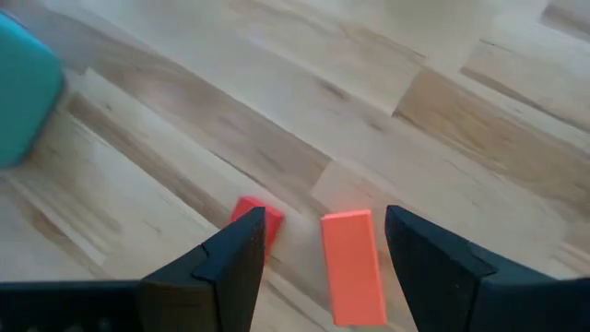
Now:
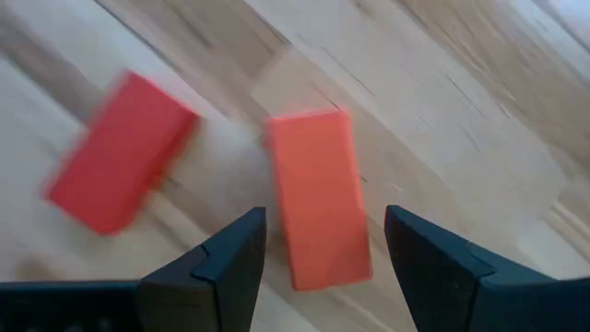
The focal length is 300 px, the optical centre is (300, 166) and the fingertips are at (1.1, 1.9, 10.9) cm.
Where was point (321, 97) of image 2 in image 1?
[358, 190]
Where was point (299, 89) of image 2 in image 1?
[343, 188]
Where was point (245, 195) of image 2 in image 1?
[317, 268]
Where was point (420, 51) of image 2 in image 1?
[423, 147]
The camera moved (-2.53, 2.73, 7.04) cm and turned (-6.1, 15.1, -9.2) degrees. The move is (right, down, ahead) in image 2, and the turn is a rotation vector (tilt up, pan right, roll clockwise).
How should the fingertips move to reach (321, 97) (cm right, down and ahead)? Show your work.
Match in image 1: (358, 190)
Lens distortion: small
Corrected for the turn = (358, 190) rotated by (6.1, -15.1, 9.2) degrees = (276, 160)
Shift in y = 160 - 97 = 63 px
Pixels from centre = 160 - 166 = -6 px
Depth = (focal length * move down - pixels from centre * move ahead) / shift = (300 * 2.73 - (-6) * 7.04) / 63 = (819 - (-42.24)) / 63 = 861.24 / 63 = 13.7 cm
Right of the camera = (x - centre x) * depth / focal length = (321 - 300) * 13.7 / 300 = 1.0 cm
Down from the camera = (y - centre y) * depth / focal length = (97 - 166) * 13.7 / 300 = -3.2 cm
Offset = (right, down, depth) - fingertips = (1.0, -3.2, 13.7) - (1.1, 1.9, 10.9) = (-0.1, -5.1, 2.8) cm
Between the fingers? no
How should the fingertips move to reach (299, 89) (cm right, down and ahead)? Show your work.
Match in image 1: (343, 188)
Lens distortion: small
Corrected for the turn = (343, 188) rotated by (6.1, -15.1, 9.2) degrees = (262, 156)
Shift in y = 156 - 89 = 67 px
Pixels from centre = 156 - 166 = -10 px
Depth = (focal length * move down - pixels from centre * move ahead) / shift = (300 * 2.73 - (-10) * 7.04) / 67 = (819 - (-70.4)) / 67 = 889.4 / 67 = 13.3 cm
Right of the camera = (x - centre x) * depth / focal length = (299 - 300) * 13.3 / 300 = 0.0 cm
Down from the camera = (y - centre y) * depth / focal length = (89 - 166) * 13.3 / 300 = -3.4 cm
Offset = (right, down, depth) - fingertips = (0.0, -3.4, 13.3) - (1.1, 1.9, 10.9) = (-1.1, -5.3, 2.4) cm
Between the fingers? no
